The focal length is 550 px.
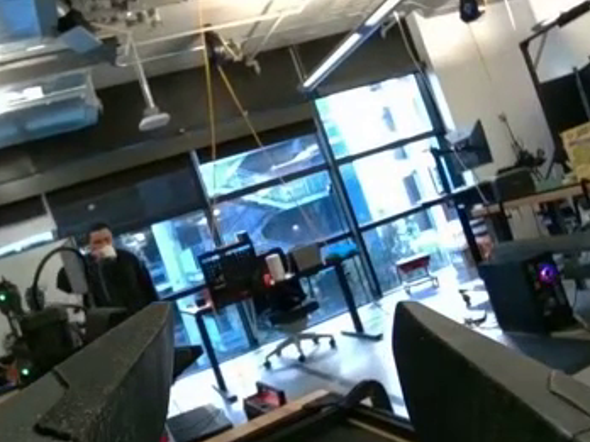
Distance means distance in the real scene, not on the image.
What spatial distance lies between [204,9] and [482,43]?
248.1 centimetres

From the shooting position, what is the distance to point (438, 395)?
90mm

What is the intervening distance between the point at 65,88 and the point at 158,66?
0.874m

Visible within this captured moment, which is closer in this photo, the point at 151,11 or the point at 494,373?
the point at 494,373

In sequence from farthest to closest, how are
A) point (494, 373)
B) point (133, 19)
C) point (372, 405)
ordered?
point (133, 19) → point (372, 405) → point (494, 373)

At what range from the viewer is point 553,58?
4433 mm

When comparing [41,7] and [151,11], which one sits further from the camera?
[151,11]

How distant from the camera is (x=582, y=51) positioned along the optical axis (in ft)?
14.216

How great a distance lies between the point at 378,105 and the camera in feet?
17.851

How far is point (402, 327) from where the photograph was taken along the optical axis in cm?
10.5

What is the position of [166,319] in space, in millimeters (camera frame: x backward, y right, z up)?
(-98, -23, -18)

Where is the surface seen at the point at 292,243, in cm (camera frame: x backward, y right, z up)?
(-505.8, -3.6, -20.3)

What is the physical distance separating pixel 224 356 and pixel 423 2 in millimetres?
3597

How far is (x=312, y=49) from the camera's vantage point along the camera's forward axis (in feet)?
17.857

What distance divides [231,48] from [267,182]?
124.8 centimetres

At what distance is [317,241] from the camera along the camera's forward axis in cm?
507.9

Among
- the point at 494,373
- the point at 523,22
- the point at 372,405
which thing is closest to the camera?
the point at 494,373

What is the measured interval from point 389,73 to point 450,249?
1.816 m

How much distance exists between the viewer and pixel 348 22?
5435mm

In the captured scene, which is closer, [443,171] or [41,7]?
[41,7]

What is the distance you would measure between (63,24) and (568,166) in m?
3.463

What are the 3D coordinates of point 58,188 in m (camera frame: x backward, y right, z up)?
(-4.637, -2.052, 0.280)

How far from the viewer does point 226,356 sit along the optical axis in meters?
4.455
